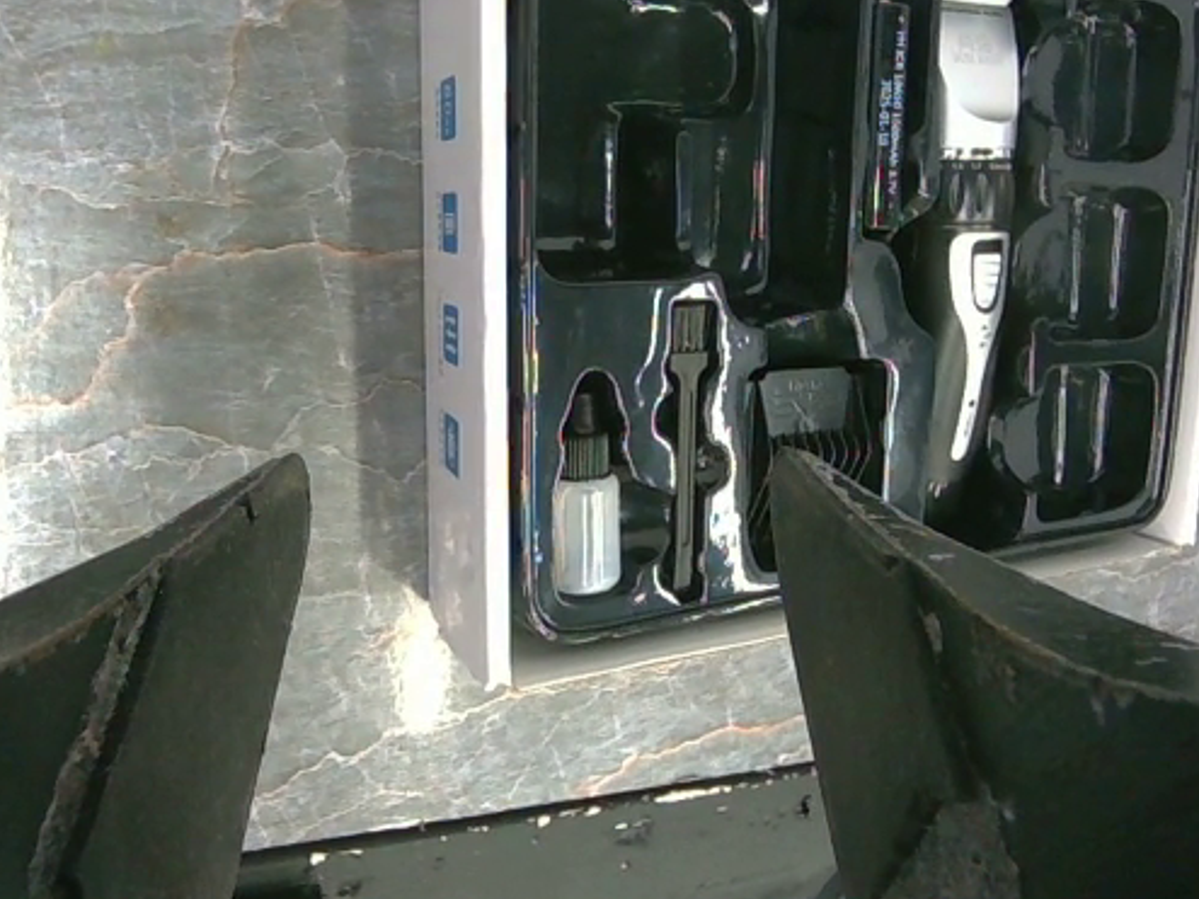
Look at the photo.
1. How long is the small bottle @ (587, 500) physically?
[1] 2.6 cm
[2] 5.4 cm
[2] 5.4 cm
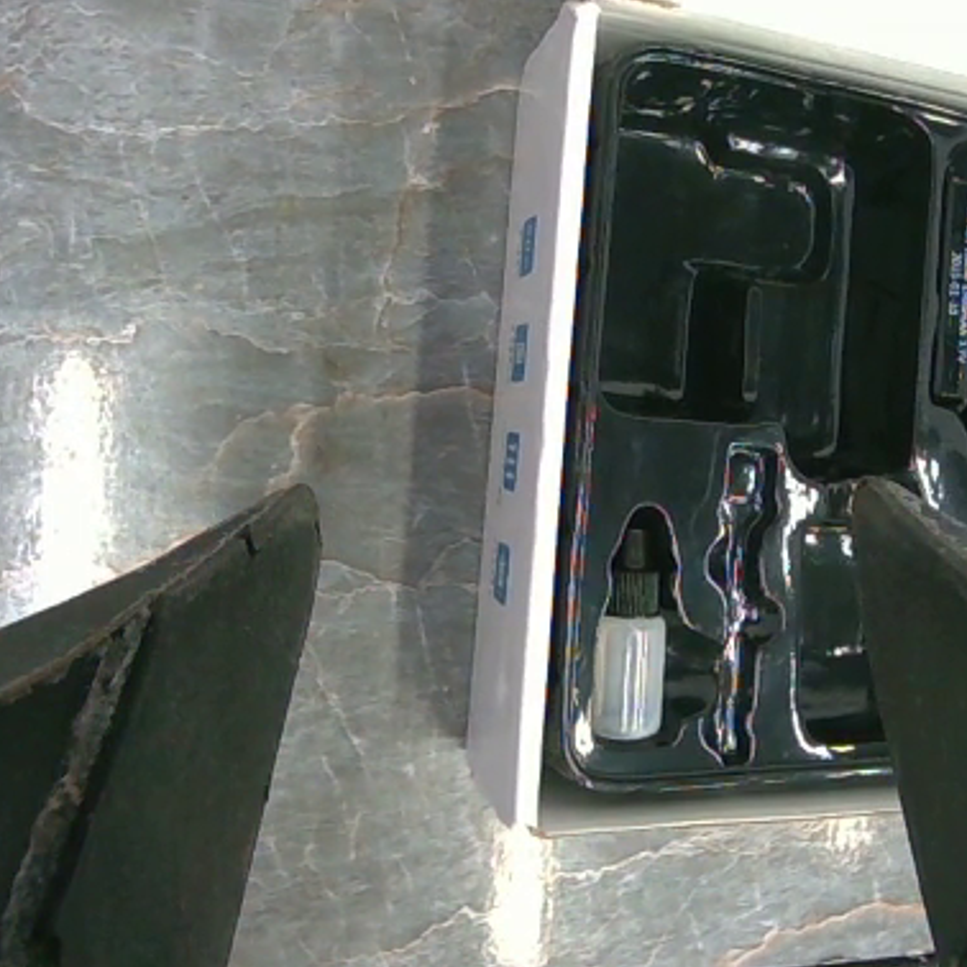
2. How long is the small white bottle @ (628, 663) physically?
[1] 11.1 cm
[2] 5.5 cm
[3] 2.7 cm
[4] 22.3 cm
[2] 5.5 cm
